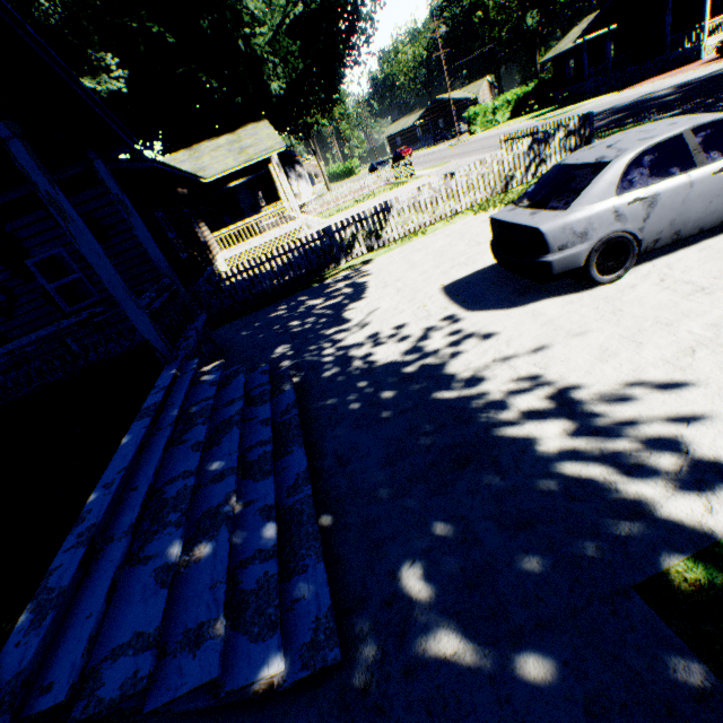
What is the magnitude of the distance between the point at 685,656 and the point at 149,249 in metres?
8.86

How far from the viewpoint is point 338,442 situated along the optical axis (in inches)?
171

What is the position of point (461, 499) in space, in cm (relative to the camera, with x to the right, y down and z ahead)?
(86, 119, 310)

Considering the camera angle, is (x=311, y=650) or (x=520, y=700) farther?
(x=311, y=650)

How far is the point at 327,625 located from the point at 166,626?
107 cm

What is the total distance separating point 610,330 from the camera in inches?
168

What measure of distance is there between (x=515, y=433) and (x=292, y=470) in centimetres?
234

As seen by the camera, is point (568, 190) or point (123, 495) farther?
point (568, 190)

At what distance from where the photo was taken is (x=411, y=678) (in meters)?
2.20

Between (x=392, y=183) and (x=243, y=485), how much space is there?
31.4 metres

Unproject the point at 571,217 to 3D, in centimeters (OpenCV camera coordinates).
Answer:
(275, -189, 475)

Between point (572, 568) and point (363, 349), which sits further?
point (363, 349)

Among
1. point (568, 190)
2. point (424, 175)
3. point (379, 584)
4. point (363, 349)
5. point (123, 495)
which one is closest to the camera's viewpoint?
point (379, 584)

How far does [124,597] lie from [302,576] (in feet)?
4.00

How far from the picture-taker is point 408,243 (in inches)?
443

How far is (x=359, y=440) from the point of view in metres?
4.23

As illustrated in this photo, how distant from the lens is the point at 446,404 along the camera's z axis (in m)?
4.20

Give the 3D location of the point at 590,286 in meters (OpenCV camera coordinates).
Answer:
(3.34, -1.10, 5.27)

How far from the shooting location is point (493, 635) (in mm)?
2232

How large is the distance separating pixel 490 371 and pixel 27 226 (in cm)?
1200

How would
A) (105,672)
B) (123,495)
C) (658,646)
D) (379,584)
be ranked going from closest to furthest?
1. (658,646)
2. (105,672)
3. (379,584)
4. (123,495)

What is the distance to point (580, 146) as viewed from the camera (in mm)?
12867

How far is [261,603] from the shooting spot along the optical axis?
2539mm
